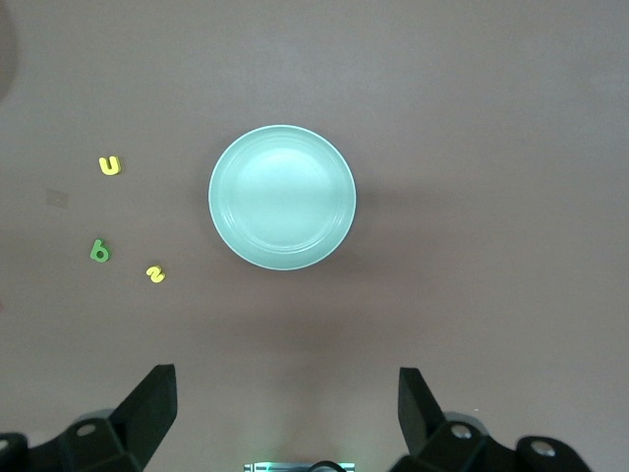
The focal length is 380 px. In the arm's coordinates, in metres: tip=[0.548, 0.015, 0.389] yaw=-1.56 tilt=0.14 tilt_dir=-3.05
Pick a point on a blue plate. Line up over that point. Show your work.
Blue plate: at (282, 191)
Where the gripper would land: (303, 211)
Gap right in the picture: about -0.028 m
Gap up in the picture: about 0.029 m
Picture right, in the arm's axes = (cos(yaw), sin(yaw)) = (cos(-1.56), sin(-1.56)) = (0.011, -1.000)
Picture up, in the arm's axes = (-sin(yaw), cos(yaw)) = (1.000, 0.011)
Move = gap right * picture right + gap up * picture up = -0.028 * (0.011, -1.000) + 0.029 * (1.000, 0.011) = (0.029, 0.028) m
Target = tip + move = (0.548, 0.015) + (0.029, 0.028) = (0.577, 0.043) m
Length of the move = sqrt(0.029^2 + 0.028^2) = 0.040 m
Lined up to begin with (within 0.02 m)? 0.040 >= 0.02, so no
